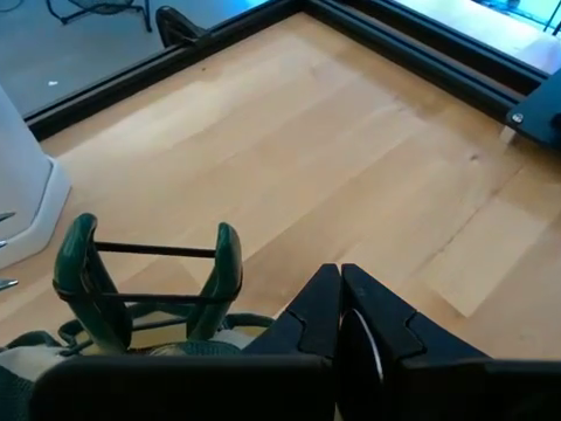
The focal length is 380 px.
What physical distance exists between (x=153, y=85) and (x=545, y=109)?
38.8 centimetres

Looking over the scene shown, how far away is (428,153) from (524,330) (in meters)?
0.165

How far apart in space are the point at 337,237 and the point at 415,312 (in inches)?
8.74

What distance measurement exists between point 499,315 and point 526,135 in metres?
0.164

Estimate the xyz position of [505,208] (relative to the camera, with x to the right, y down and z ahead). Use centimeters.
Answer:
(18.4, -0.1, 29.7)

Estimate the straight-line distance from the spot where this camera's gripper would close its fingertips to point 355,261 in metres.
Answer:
0.179

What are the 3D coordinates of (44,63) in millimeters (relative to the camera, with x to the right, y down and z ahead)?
(-1171, -731, 1944)

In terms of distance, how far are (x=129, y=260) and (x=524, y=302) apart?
11.46 inches

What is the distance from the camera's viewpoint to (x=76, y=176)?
351 mm

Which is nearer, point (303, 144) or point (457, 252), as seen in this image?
point (457, 252)

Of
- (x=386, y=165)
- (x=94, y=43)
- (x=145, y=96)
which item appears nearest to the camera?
(x=386, y=165)

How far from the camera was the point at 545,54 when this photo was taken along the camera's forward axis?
391 millimetres

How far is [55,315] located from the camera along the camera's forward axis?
27.5cm

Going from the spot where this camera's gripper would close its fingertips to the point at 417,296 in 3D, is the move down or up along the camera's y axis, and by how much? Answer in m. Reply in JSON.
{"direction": "down", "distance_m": 0.041}

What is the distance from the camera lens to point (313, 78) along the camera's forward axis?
0.408 m

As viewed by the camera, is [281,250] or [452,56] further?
[452,56]

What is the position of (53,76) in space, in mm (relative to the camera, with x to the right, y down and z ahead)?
(-1094, -646, 1881)

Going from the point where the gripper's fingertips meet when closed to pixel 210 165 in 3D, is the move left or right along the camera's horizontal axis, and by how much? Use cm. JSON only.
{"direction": "left", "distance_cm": 7.9}

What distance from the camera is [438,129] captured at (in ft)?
1.158

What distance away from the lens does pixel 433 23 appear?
0.423 meters

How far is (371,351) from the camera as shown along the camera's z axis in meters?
0.070

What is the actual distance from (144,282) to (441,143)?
0.281 metres

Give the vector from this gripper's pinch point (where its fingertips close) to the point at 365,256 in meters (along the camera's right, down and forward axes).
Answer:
(0.048, 0.015, 0.174)

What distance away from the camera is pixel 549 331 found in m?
0.241

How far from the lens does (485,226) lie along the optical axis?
0.290m

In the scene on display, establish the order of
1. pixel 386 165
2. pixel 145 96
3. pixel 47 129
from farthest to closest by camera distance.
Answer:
pixel 145 96 → pixel 47 129 → pixel 386 165

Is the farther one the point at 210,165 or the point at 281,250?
the point at 210,165
